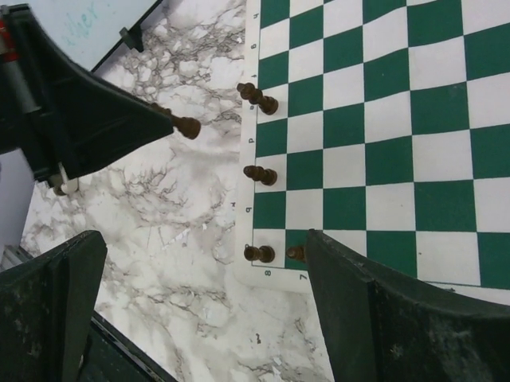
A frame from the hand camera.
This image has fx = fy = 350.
Operator: The green-and-white checkered board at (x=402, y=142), left of the hand or right of it?
Robot: right
Operator: How far are the tips of the gripper jaws from the dark pawn at (x=252, y=95)?
Robot: 8.4 in
Operator: Along the approach vector, what's the offset from the TCP to the green-and-white checkered board?
Robot: 5.0 in
